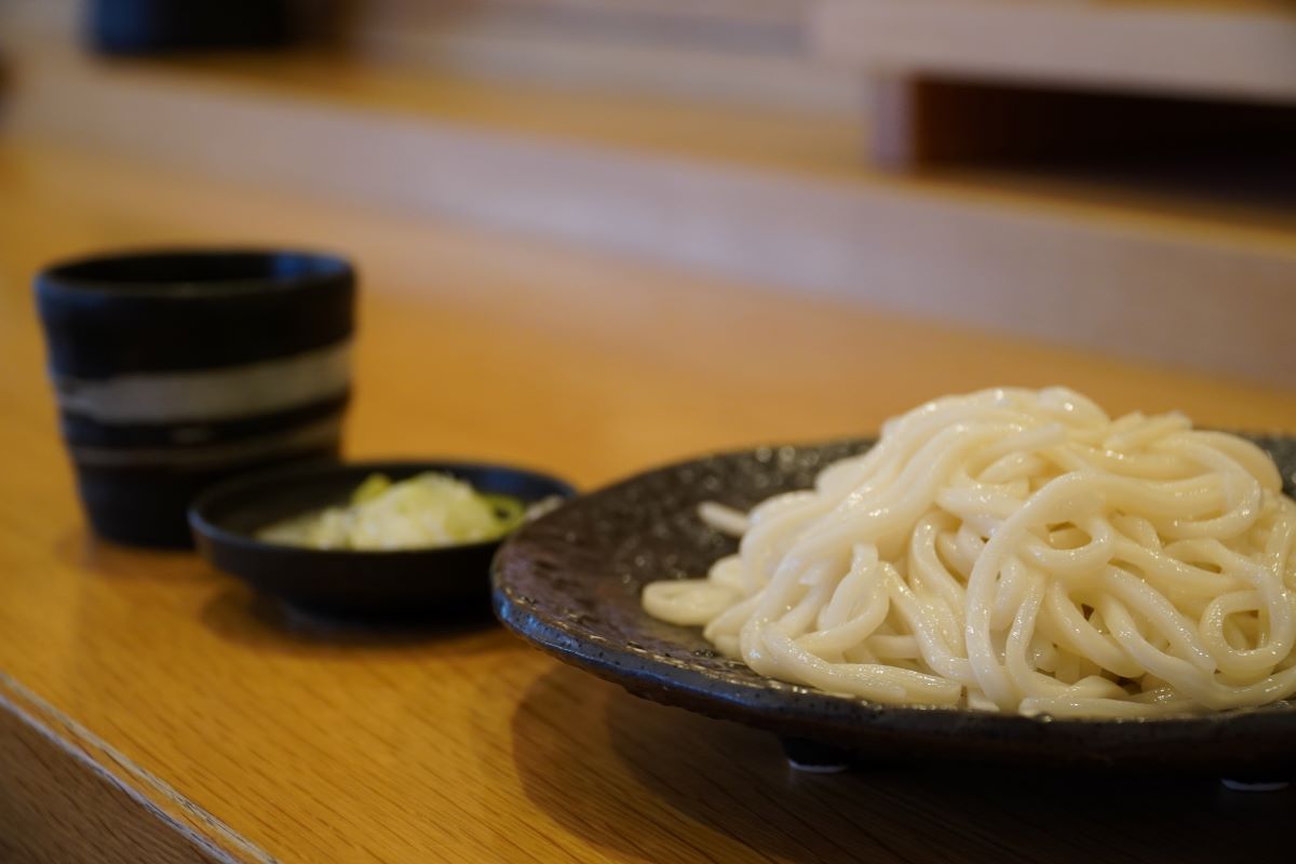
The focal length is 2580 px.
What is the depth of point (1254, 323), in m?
0.861
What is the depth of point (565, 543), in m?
0.600
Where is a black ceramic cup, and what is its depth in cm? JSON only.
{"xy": [192, 375], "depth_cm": 67.7}
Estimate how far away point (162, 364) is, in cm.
67.4
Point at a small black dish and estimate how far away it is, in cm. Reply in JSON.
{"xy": [350, 567], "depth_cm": 61.3}
